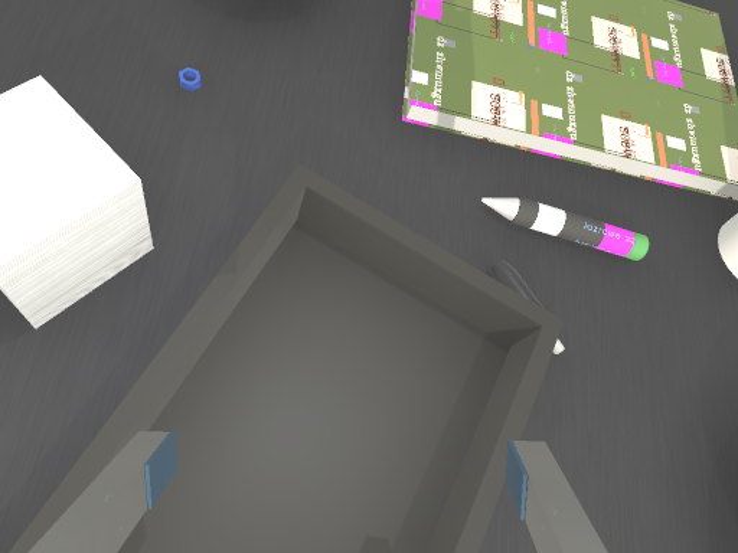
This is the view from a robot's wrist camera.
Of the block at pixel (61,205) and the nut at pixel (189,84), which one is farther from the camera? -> nut
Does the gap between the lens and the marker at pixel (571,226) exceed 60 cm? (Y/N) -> N
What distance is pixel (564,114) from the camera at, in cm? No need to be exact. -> 33
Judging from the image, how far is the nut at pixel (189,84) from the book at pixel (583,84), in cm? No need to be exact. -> 22
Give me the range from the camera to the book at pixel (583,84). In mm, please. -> 345
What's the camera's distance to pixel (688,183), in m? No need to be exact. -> 0.35
